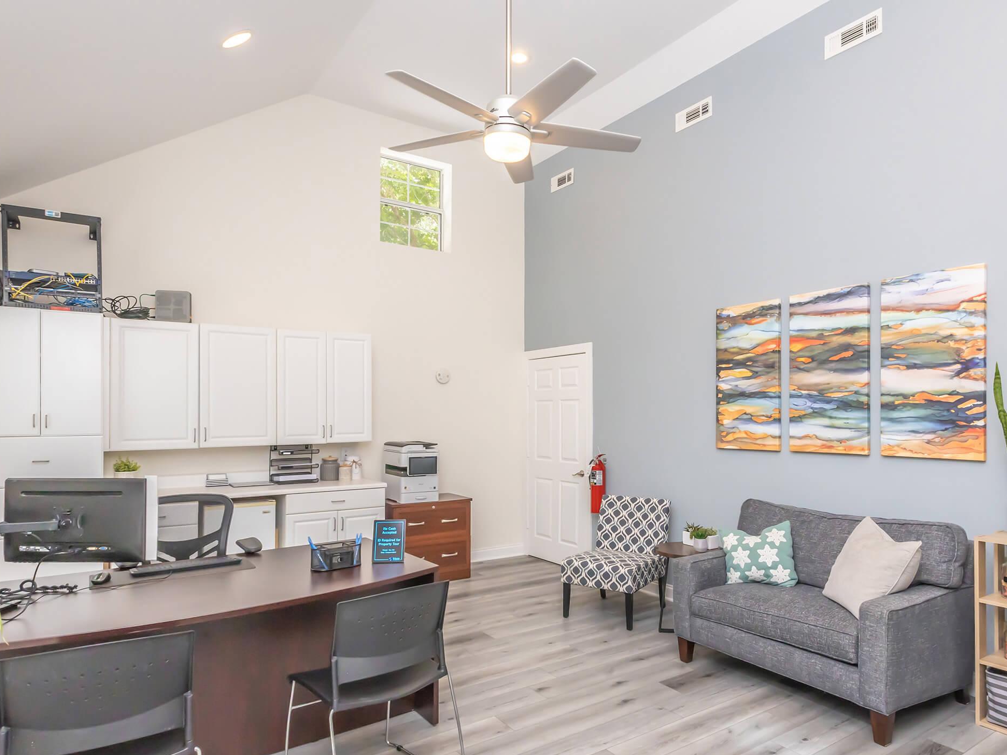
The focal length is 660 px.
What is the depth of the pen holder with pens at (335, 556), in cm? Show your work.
Edge pixels: (310, 554), (361, 553)
Real size ≈ 23.0 cm
Apparent size = √((361 - 310)² + (554 - 553)²) = 51 px
Depth = focal length × real size / apparent size = 660 × 23.0 / 51 = 297.6 cm
